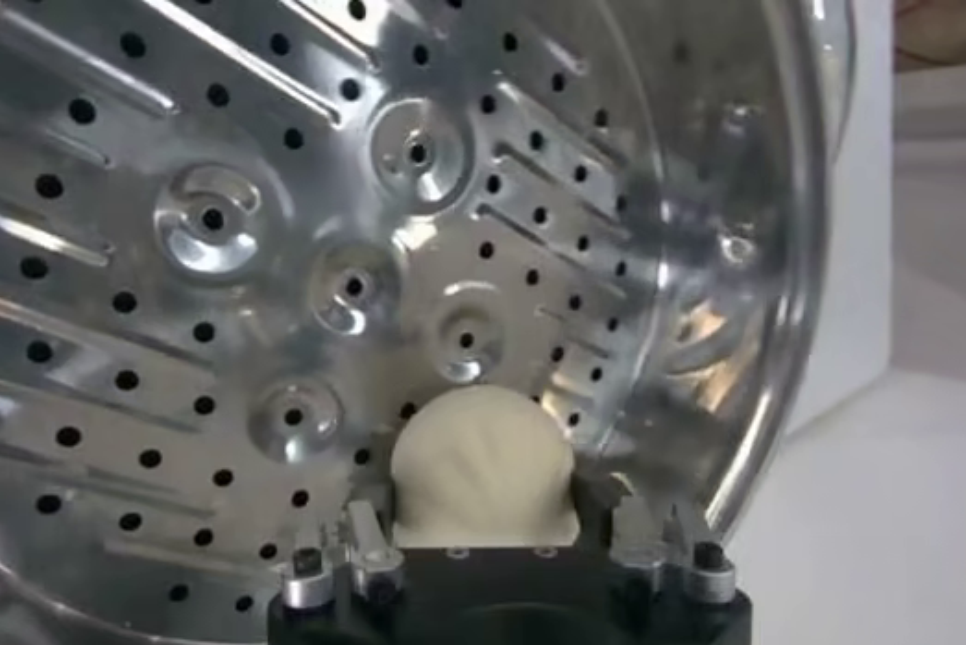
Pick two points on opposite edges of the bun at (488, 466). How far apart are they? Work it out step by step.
Actual size ≈ 6.9 cm
Opposite edges: (390, 466), (573, 466)
Size in the image = 573 - 390 = 183 px
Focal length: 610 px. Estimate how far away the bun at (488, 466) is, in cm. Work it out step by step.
Distance = focal length × actual size / size in the image = 610 × 6.9 / 183 = 23.0 cm
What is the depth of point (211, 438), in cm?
20.9
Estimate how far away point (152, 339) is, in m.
0.193
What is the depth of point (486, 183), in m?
0.227
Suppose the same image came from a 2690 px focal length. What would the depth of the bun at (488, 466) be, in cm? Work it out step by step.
Distance = focal length × actual size / size in the image = 2690 × 6.9 / 183 = 101.4 cm
